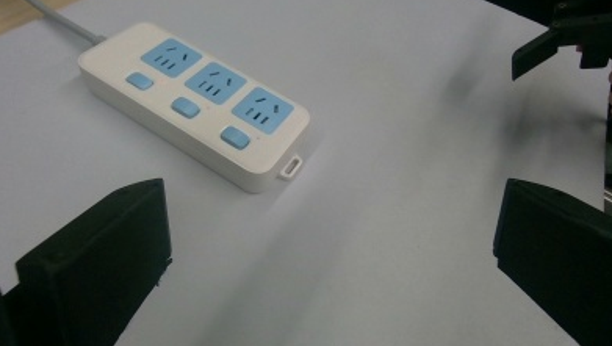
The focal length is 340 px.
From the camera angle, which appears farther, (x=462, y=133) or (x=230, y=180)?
(x=462, y=133)

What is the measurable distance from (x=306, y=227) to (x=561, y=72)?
37.4 cm

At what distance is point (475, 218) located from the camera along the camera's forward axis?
262mm

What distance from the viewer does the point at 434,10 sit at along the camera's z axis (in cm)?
41.8

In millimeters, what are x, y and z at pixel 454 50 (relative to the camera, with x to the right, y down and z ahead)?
(167, -137, 379)

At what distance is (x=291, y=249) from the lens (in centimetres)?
22.0

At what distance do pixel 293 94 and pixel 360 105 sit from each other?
0.201ft

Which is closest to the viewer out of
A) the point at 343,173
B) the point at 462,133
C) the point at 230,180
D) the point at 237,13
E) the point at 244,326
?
the point at 244,326

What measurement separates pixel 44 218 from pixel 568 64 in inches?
21.34

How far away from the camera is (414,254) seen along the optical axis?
0.235 metres

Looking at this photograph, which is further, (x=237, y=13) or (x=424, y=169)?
(x=237, y=13)

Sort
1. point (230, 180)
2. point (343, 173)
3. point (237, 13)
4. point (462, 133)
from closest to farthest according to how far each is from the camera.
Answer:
point (230, 180)
point (343, 173)
point (462, 133)
point (237, 13)

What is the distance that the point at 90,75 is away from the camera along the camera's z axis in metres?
0.236

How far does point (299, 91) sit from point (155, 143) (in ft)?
0.420

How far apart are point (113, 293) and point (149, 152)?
7.55 inches

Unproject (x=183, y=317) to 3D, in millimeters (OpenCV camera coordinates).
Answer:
(-68, 80, 188)

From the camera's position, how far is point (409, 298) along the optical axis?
0.218 m

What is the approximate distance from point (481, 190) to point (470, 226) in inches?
1.51

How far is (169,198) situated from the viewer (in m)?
0.223

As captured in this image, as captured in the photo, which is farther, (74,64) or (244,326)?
(74,64)

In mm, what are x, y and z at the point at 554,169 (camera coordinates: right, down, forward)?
(224, -3, 307)

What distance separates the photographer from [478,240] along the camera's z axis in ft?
0.826

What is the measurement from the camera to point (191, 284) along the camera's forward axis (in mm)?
198
